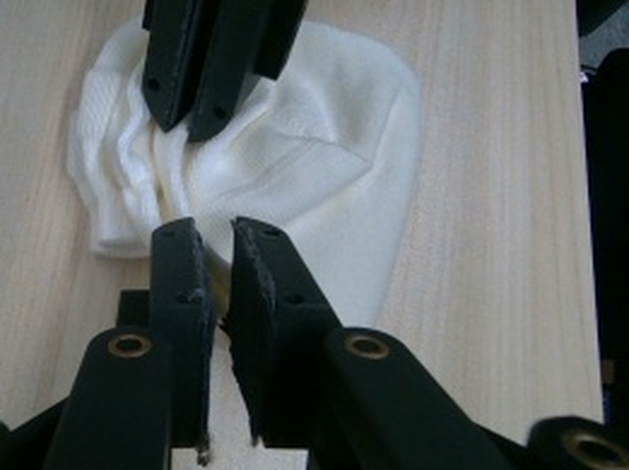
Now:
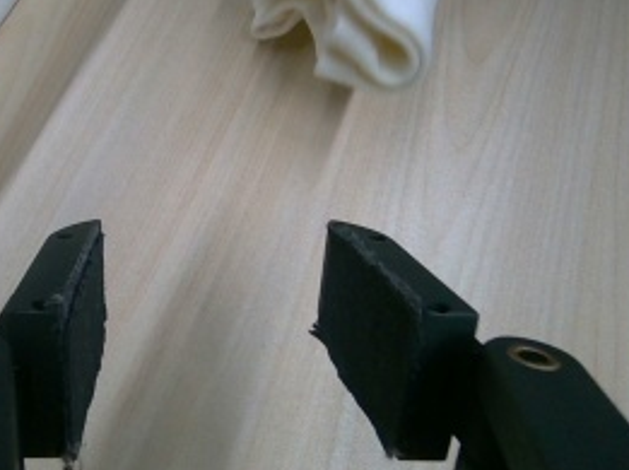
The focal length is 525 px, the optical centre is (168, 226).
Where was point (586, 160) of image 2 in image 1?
[523, 276]
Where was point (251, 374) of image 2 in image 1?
out of view
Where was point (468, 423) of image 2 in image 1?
on the gripper
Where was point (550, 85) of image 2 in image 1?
[469, 172]
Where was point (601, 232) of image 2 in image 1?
[551, 380]
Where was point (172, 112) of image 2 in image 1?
out of view
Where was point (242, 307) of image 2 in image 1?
out of view
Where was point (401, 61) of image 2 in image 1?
moved
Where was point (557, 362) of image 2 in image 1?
on the gripper
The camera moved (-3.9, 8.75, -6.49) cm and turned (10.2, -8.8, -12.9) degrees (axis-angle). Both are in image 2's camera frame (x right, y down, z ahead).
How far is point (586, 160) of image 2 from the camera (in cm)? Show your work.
Same point in image 1: (523, 276)
Lens distortion: small
With the camera's turn undone = (523, 276) rotated by (-10.2, 8.8, 12.9) degrees = (642, 490)
Parallax in y = 490 - 160 = 330 px
Pixels from centre = 490 - 226 = 264 px
Depth = (focal length · move down - pixels from centre · move ahead) / parallax = (525 · 8.75 - 264 · (-6.49)) / 330 = (4593.75 - (-1713.36)) / 330 = 6307.11 / 330 = 19.1 cm
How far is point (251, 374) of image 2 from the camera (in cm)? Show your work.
Same point in image 1: out of view, so can't triangulate
Depth ≈ 15.7 cm
